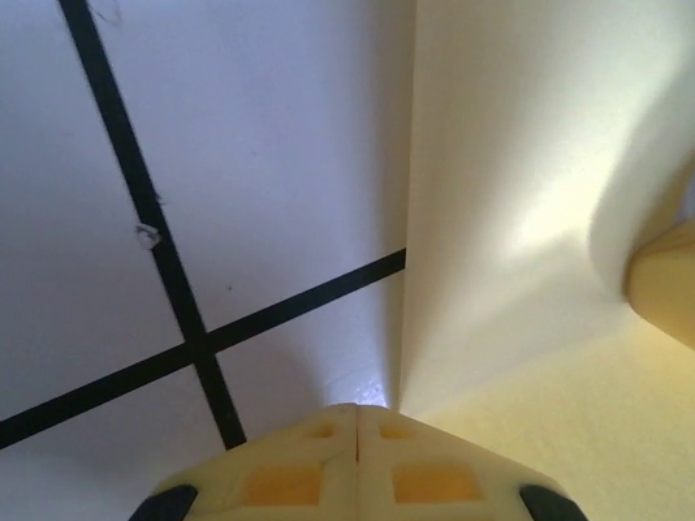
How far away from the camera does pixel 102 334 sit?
3.18 inches

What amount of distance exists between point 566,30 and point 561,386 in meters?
0.08

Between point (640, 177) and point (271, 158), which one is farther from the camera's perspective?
point (640, 177)

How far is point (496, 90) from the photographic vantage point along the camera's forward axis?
105 mm

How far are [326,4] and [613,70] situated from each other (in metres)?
0.08

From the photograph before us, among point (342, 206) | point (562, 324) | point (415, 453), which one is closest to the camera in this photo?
point (415, 453)

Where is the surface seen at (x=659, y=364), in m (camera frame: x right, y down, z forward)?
(0.085, 0.028, 0.140)

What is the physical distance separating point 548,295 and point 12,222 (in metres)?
0.11

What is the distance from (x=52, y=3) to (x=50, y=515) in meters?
0.08

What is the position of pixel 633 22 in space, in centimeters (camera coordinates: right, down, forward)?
(7.3, -6.1, 12.9)

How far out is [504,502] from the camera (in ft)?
0.20

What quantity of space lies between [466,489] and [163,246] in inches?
2.31

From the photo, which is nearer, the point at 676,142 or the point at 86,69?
the point at 86,69

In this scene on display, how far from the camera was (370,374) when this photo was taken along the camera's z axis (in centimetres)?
10.4

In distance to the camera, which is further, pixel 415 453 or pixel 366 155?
pixel 366 155

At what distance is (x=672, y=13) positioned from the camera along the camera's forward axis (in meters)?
0.14

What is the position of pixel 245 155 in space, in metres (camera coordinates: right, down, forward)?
(-0.018, -0.018, 0.089)

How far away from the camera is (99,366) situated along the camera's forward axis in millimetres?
81

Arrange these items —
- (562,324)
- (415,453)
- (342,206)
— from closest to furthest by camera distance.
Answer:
1. (415,453)
2. (342,206)
3. (562,324)

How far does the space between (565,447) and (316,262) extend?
3.11 inches

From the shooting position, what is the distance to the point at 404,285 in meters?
0.11

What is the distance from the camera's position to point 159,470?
87 millimetres

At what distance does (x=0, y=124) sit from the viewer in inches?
2.83
